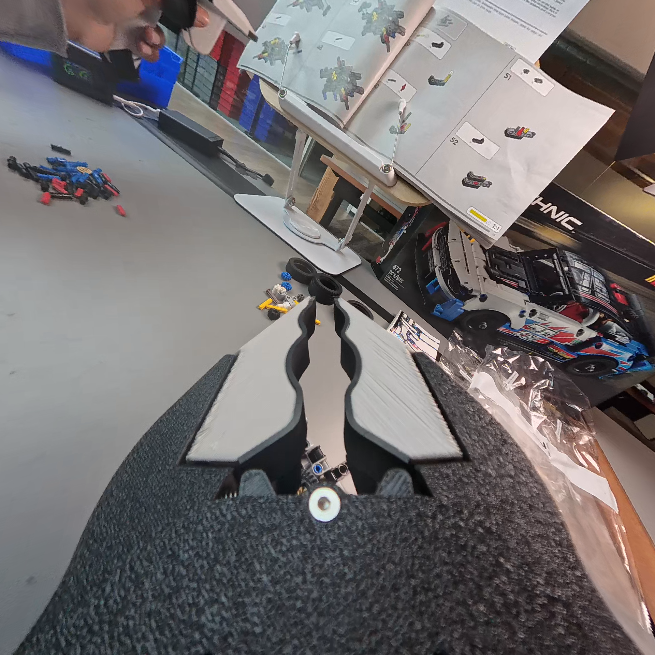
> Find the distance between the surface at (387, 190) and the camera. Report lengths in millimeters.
Roughly 383 millimeters from the viewpoint.
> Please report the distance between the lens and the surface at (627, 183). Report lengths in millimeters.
About 2911 millimeters.
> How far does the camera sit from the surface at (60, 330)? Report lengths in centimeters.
I'd estimate 18 centimeters.
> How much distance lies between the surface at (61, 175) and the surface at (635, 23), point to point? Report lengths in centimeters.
Around 414 centimeters, point to point.
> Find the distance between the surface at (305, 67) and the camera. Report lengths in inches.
It's roughly 15 inches from the lens.
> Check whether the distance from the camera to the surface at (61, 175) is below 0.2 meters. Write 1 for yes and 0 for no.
0
